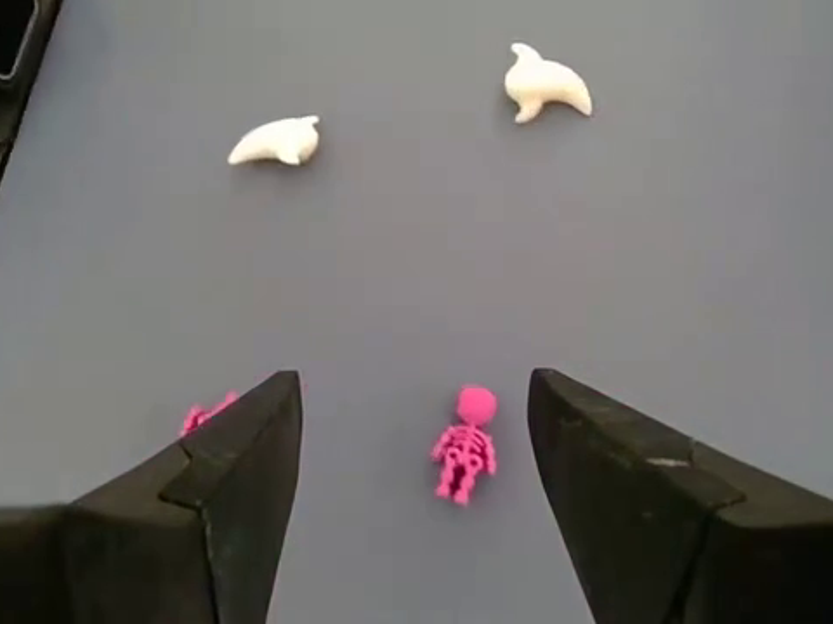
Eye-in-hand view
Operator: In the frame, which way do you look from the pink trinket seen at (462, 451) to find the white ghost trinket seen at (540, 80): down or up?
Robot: up
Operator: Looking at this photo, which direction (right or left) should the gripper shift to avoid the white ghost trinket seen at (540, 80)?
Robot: left
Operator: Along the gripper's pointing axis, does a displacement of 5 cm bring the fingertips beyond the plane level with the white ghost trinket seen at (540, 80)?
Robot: nope
